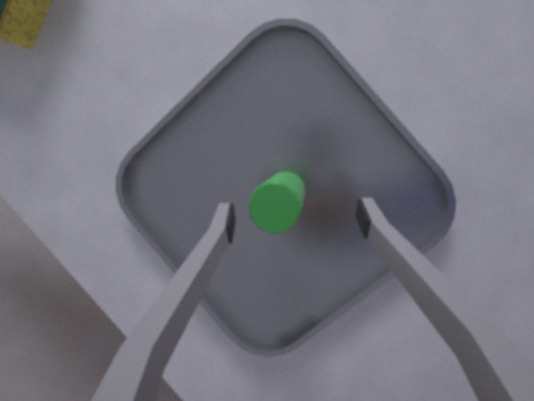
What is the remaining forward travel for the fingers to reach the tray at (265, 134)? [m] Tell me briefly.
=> Looking down the gripper's axis, the fingertips are behind the tray at (265, 134) by 0.080 m.
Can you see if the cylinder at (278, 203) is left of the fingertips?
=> yes
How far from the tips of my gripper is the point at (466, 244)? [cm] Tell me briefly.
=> The point at (466, 244) lies roughly 14.9 cm from the fingertips.
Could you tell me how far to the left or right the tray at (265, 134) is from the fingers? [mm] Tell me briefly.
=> The TCP must translate sideways to align with the tray at (265, 134), by 19 mm left.
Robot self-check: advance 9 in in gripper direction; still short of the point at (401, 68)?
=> no
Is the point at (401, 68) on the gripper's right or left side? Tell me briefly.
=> Horizontally, the point at (401, 68) is offset from the gripper to the right.
